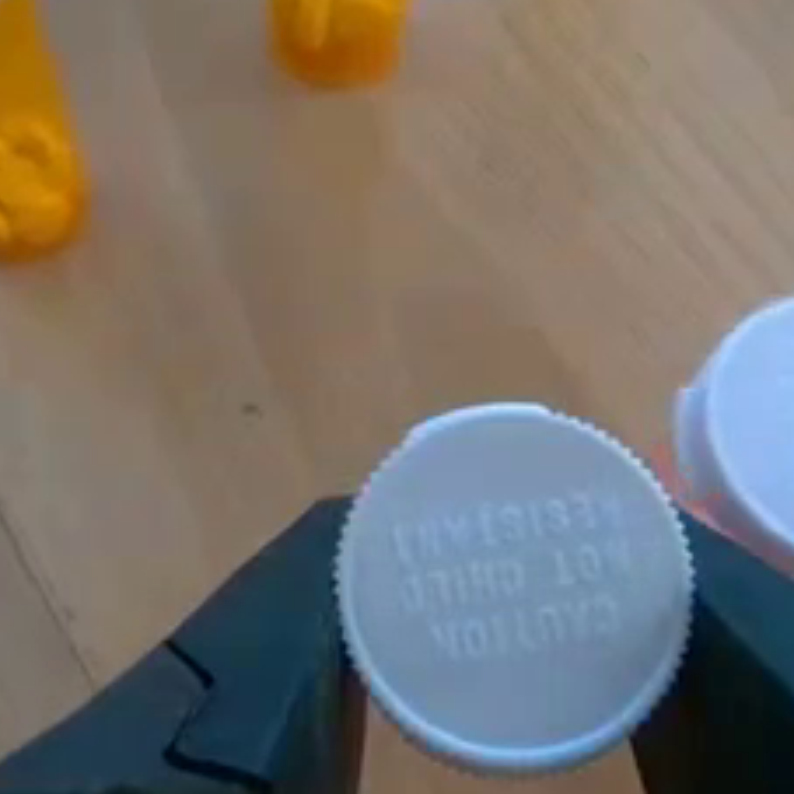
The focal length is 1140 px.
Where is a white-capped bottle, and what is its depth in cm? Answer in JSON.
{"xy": [515, 585], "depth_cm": 8.3}
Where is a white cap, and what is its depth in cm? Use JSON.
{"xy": [515, 473], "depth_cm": 8.5}
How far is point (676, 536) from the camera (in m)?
0.085
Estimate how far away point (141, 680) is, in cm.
6.9
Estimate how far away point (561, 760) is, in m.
0.079
